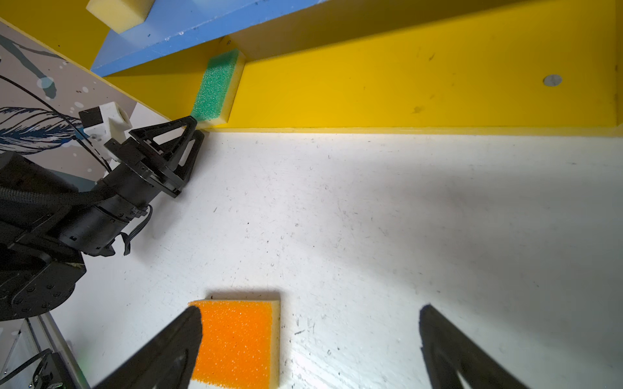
Question: Find the distance between the spot at [289, 332] and the camera.
Answer: About 8.3 inches

Question: what is distance of the spot at [389, 274] to the camera
Answer: About 7.3 inches

Question: How much more remote from the camera is the spot at [365, 68] than the spot at [305, 338]?
Answer: About 1.6 inches

Question: The spot at [482, 199] farther than the spot at [509, 307] by?
Answer: About 0.9 inches

